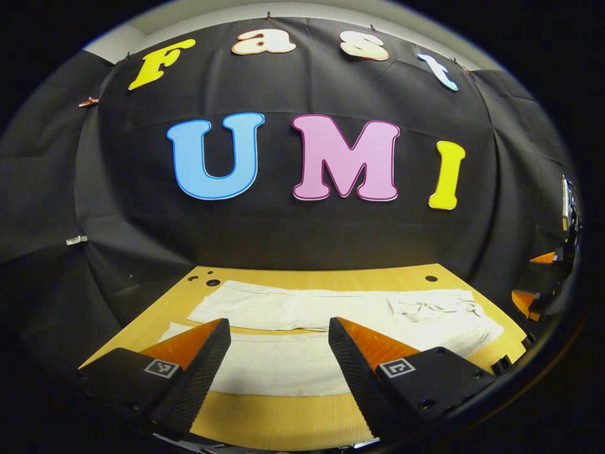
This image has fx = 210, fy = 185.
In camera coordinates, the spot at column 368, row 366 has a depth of 7.6 centimetres.
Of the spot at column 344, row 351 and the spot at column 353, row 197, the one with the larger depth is the spot at column 353, row 197.
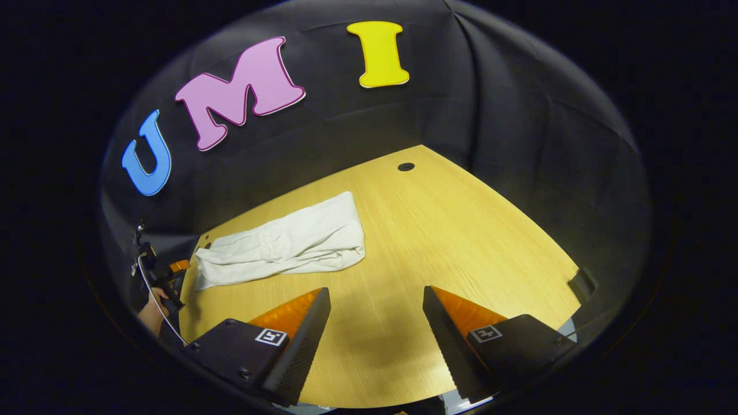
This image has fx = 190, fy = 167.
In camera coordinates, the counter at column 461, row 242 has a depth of 32.1 centimetres.
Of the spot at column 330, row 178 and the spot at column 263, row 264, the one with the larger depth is the spot at column 330, row 178.
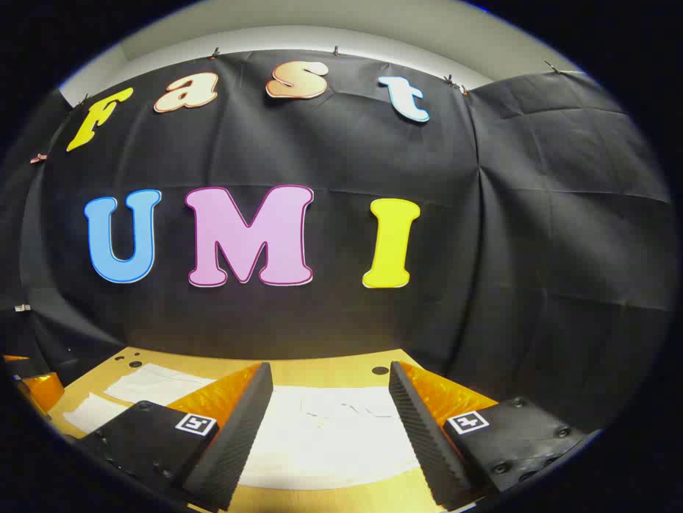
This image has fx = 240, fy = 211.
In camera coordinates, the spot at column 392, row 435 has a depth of 35.6 centimetres.
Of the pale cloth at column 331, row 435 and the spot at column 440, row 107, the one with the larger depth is the spot at column 440, row 107.
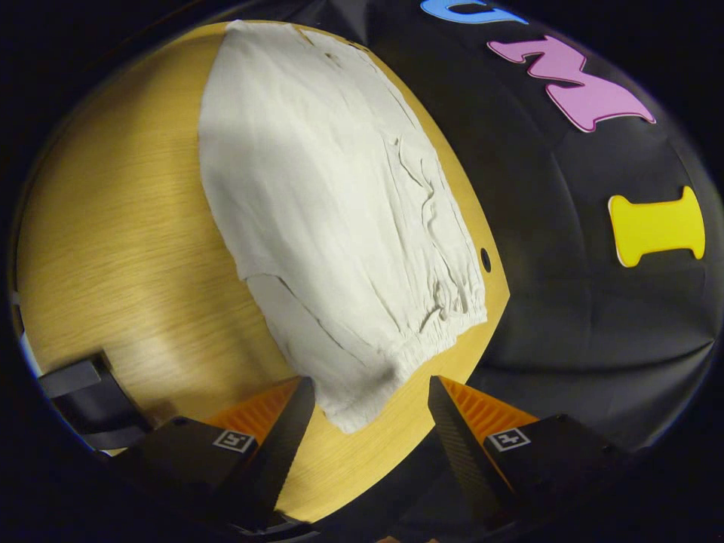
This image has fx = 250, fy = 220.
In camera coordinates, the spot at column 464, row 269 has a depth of 32.7 centimetres.
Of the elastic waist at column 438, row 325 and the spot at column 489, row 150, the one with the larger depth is the spot at column 489, row 150.
